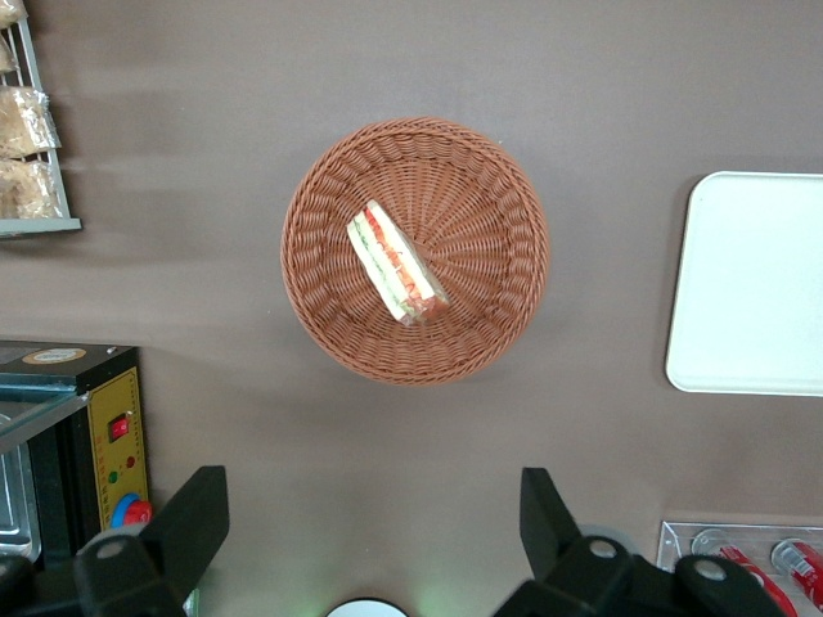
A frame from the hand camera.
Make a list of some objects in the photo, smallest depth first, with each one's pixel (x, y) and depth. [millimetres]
wrapped sandwich: [409, 291], 485 mm
black yellow toaster oven: [73, 467], 532 mm
gray metal rack: [25, 66], 557 mm
packaged bread: [27, 189], 559 mm
brown wicker basket: [467, 207], 570 mm
white tray: [747, 318], 603 mm
white tray: [756, 541], 665 mm

